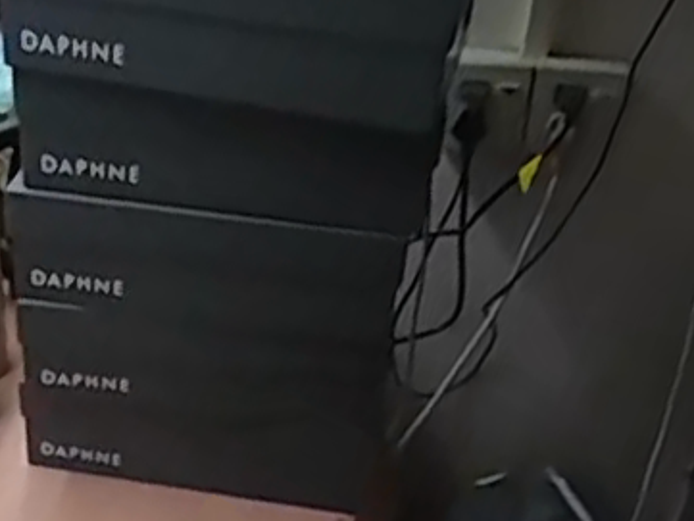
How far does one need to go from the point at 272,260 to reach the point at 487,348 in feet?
1.49

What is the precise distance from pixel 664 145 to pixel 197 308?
452 mm

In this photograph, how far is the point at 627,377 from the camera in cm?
131.4

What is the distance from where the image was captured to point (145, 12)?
73.4 cm

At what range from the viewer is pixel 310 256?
0.86 meters

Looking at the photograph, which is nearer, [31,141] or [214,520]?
[31,141]

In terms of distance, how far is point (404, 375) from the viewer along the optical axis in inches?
48.76

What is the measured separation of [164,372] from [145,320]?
0.184ft

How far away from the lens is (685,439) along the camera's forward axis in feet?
4.57

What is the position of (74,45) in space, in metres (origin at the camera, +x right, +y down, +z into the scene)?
(-0.179, -0.140, 0.754)

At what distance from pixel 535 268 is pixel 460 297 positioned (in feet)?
0.26

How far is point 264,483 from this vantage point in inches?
39.27

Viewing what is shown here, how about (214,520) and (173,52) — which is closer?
(173,52)

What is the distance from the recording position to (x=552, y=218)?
1.13 meters

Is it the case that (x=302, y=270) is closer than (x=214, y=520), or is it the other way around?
(x=302, y=270)

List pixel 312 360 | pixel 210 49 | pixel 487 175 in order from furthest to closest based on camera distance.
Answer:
pixel 487 175, pixel 312 360, pixel 210 49

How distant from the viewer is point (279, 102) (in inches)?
29.96

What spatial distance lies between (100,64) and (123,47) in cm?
2.2

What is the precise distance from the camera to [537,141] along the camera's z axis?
1.14m

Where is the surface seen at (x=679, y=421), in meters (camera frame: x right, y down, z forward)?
(0.390, 0.192, 1.388)

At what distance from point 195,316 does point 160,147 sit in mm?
153

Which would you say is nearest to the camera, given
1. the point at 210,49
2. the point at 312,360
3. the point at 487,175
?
the point at 210,49

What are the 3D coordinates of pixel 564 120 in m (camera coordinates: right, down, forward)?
(0.198, -0.127, 1.103)
